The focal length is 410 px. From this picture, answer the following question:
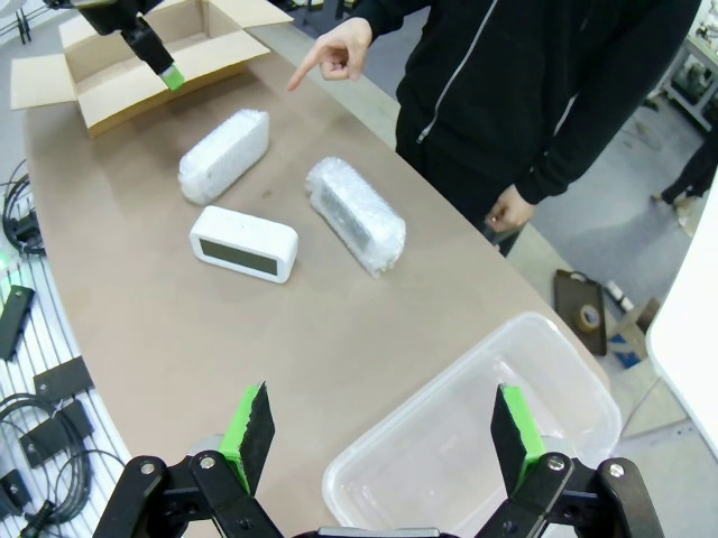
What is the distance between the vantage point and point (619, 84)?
49.2cm

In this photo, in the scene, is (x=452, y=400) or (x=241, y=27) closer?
(x=452, y=400)

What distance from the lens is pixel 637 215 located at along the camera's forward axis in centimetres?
213.5

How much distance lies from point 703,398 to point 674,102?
14.346ft

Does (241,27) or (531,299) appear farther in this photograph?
(241,27)

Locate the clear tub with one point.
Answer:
(539, 382)

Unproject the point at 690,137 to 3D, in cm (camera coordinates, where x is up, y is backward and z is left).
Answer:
(138.7, -291.9, -328.7)

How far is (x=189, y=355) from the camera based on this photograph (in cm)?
47.9

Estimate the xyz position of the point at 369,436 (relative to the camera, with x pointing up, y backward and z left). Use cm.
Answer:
(-15.2, -36.9, -0.9)

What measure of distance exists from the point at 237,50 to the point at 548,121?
56.8 centimetres

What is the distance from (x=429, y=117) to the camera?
0.733 metres

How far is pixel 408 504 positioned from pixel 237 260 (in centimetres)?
37.7

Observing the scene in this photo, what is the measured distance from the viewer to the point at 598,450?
0.413 m

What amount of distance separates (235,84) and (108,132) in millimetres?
274

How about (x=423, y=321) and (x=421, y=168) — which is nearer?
(x=423, y=321)

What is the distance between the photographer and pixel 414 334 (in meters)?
0.539

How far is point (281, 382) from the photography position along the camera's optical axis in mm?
482

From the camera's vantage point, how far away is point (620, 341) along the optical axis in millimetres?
1556
